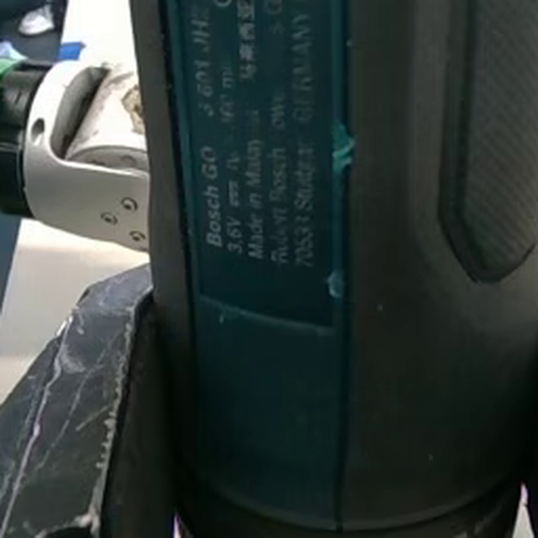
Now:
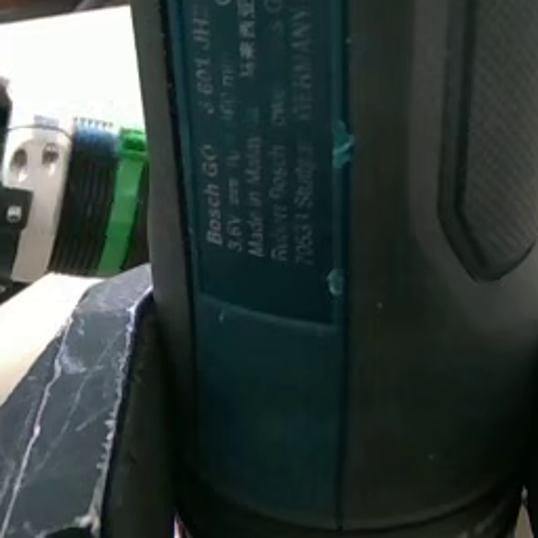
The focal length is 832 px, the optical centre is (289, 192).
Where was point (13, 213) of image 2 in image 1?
moved
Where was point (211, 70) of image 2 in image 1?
on the gripper
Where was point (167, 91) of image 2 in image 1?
on the gripper
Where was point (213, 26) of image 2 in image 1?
on the gripper
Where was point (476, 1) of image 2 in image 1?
on the gripper
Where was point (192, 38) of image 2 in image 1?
on the gripper
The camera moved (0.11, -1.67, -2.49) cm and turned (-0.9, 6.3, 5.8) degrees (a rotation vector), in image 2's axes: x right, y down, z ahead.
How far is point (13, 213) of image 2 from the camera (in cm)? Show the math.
Match in image 1: it moved, so can't triangulate
Depth ≈ 27.2 cm
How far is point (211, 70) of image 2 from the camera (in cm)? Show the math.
Match in image 1: it moves with the camera, so can't triangulate
Depth ≈ 6.1 cm
